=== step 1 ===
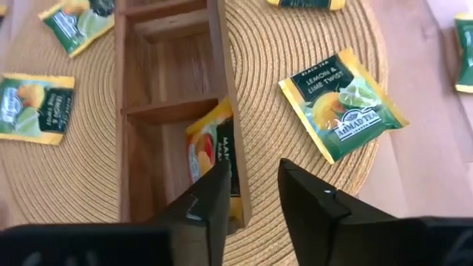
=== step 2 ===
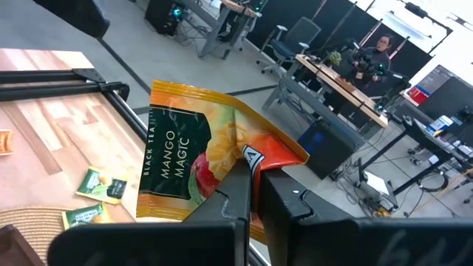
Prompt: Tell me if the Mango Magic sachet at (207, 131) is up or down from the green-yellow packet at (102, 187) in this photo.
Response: up

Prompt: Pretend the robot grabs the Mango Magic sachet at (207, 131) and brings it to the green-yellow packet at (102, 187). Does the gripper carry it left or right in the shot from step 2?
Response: left

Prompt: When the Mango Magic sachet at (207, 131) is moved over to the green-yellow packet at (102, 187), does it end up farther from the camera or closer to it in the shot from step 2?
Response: farther

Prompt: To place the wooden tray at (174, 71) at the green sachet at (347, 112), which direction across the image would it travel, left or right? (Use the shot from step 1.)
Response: right

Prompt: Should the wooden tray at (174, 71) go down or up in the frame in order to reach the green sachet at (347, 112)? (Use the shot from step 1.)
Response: down

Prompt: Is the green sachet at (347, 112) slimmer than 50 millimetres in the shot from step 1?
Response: no

